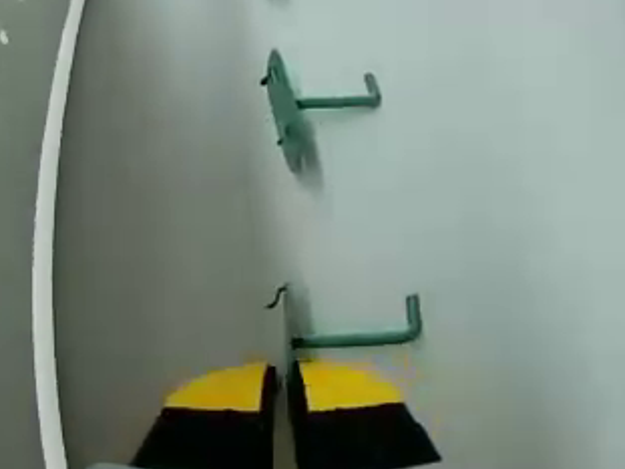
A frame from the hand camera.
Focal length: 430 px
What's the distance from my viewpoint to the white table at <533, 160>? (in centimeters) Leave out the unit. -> 15
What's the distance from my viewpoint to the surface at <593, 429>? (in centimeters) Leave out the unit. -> 12
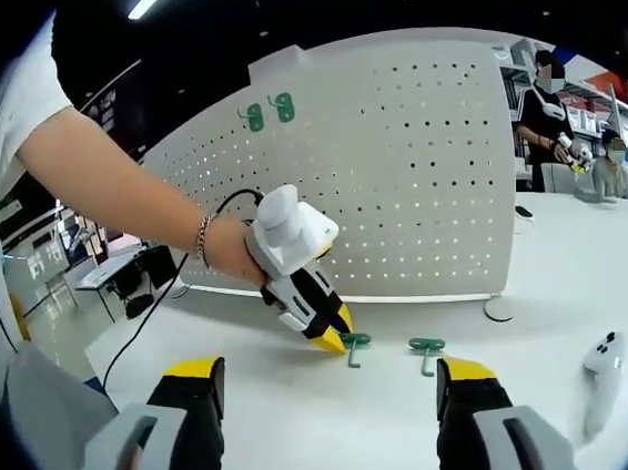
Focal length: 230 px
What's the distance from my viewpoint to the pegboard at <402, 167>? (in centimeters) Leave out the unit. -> 27
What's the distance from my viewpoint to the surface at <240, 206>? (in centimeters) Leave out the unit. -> 39
